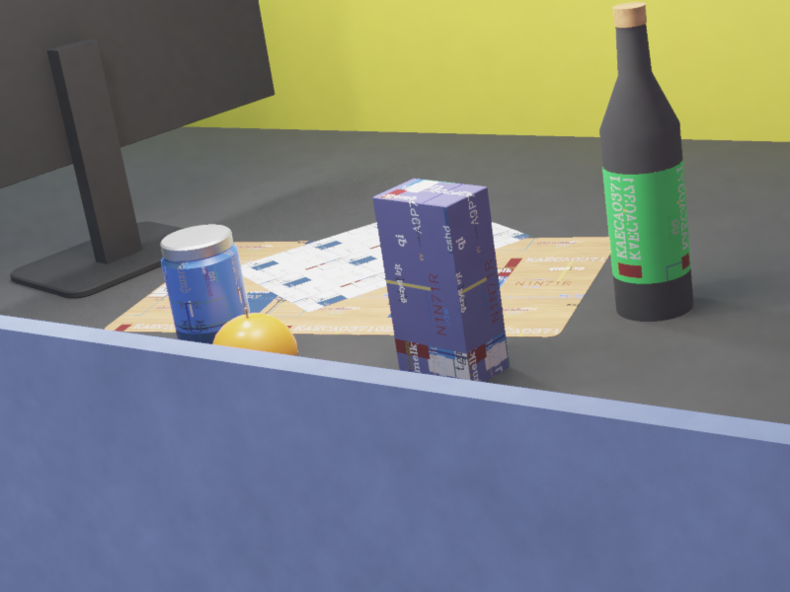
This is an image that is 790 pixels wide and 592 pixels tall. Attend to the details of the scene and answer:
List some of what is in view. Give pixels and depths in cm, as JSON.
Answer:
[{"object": "box", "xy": [442, 279], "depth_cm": 126.5}, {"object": "jar", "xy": [202, 281], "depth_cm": 136.7}]

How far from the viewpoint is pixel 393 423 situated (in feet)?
2.758

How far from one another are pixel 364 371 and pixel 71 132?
3.181ft

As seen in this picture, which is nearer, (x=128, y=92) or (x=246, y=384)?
(x=246, y=384)

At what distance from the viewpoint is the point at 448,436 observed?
82.0 cm

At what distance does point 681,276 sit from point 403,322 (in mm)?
278

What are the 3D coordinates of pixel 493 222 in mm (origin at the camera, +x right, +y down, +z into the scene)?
(120, -90, 1736)

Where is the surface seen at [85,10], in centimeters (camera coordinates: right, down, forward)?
(-37.5, -34.6, 172.1)

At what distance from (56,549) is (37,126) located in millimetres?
749

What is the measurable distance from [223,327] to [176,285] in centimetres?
7.4

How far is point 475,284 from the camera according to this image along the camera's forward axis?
127.4 centimetres

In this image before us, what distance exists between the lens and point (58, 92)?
170.5 centimetres

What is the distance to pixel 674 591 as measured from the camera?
771 millimetres

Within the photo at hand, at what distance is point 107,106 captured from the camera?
1.733 metres

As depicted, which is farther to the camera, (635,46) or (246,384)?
(635,46)

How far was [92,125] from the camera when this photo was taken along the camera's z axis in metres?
1.722

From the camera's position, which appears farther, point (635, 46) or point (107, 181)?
point (107, 181)

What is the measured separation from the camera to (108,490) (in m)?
1.023
